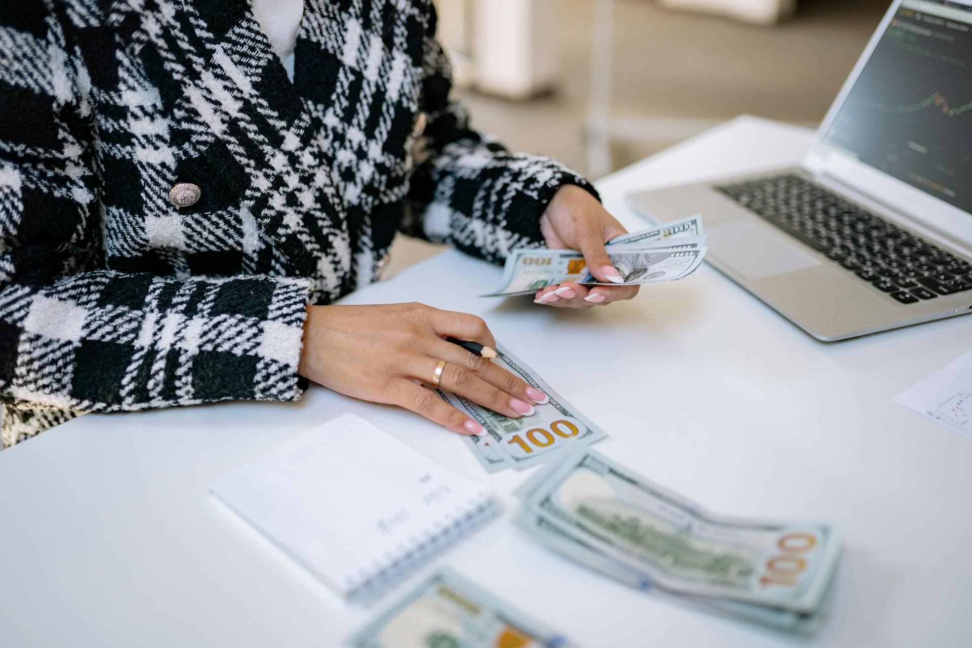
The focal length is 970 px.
the stack of hundred dollar bills at (680, 543) distance from viewpoint - 18 in
length of the stack of hundred dollar bills at (680, 543) - 6 in
gripper opening for the spiral bound notebook - 3 in
